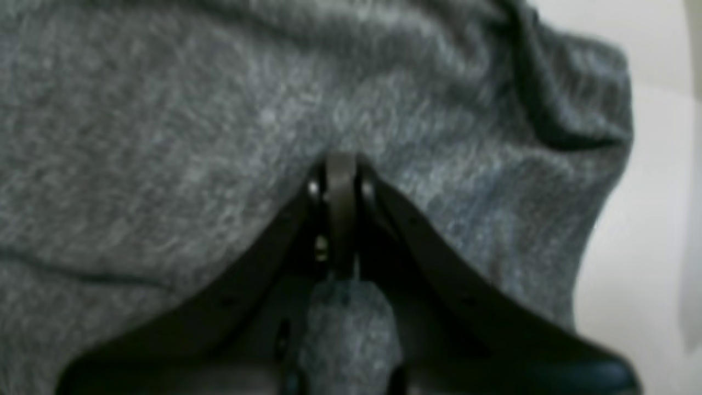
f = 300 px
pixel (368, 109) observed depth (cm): 12.2
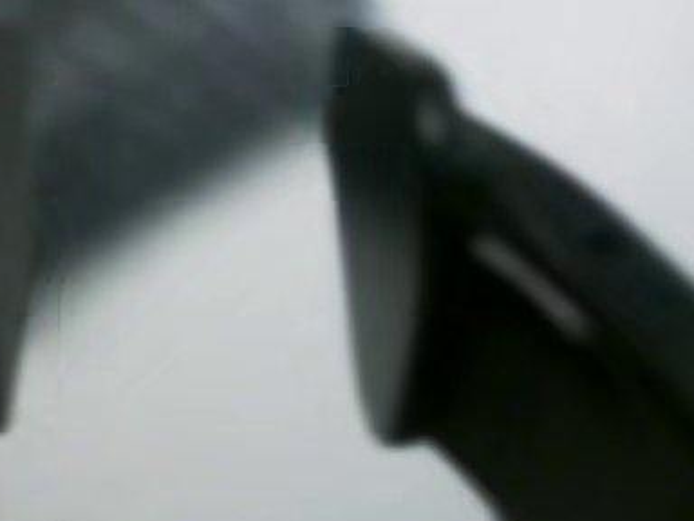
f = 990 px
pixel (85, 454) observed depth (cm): 19.0
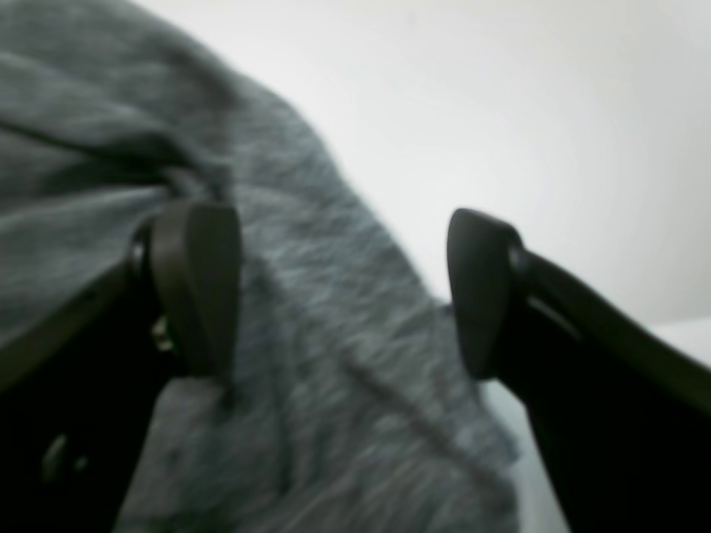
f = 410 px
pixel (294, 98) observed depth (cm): 16.0
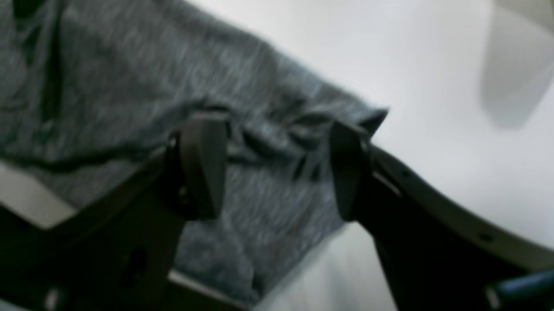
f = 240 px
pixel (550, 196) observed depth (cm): 26.2
